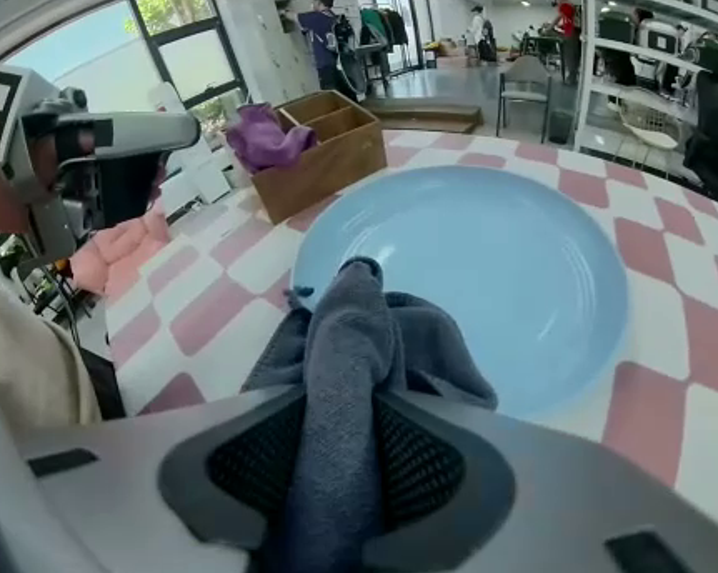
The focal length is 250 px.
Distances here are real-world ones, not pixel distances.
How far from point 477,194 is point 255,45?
127.87 inches

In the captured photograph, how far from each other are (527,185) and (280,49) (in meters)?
3.202

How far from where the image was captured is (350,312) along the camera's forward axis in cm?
10.5

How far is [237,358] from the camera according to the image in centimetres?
18.9

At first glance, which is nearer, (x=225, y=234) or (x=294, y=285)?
(x=294, y=285)

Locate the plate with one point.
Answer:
(515, 262)

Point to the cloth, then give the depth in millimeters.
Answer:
[357, 327], 103 millimeters

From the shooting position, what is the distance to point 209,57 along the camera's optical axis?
1954mm

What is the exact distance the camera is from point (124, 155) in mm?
118

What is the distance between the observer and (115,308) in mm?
266

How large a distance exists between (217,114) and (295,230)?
3425mm

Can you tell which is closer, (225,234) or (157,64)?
(225,234)

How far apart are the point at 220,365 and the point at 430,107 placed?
3244 mm

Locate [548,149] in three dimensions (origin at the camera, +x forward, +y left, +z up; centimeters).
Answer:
(31.0, -30.4, 20.9)

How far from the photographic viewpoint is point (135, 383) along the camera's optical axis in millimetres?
185

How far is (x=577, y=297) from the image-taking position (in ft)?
0.483

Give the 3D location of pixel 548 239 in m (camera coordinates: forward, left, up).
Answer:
(0.187, -0.165, 0.038)

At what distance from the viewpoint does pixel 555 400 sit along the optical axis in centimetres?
12.5

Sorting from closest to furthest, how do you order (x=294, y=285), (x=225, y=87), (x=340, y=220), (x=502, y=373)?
(x=502, y=373) → (x=294, y=285) → (x=340, y=220) → (x=225, y=87)
